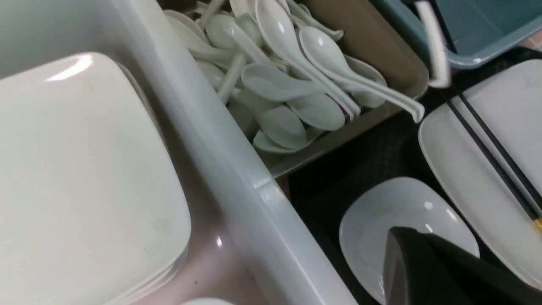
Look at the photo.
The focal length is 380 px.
[request] distance camera point (31, 217)
[reply] 0.330 metres.
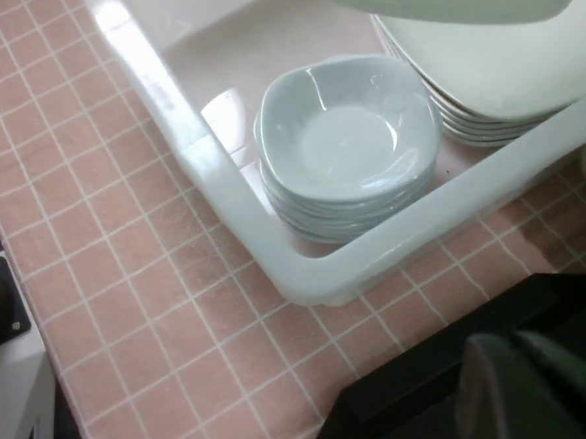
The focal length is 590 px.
[request] distance camera point (493, 253)
[reply] 0.481 metres.
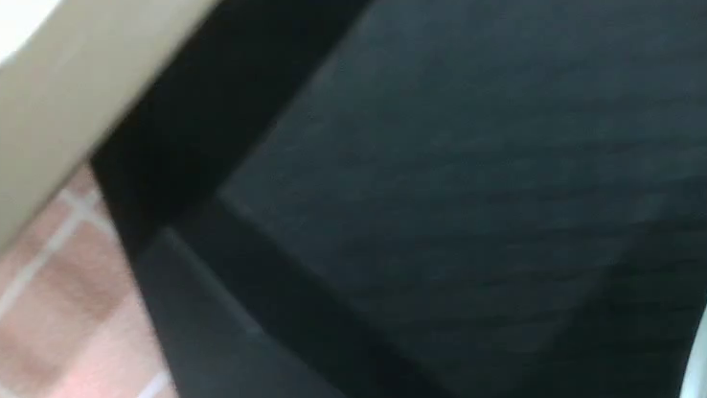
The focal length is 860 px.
[request] distance camera point (665, 48)
[reply] 0.208 metres.
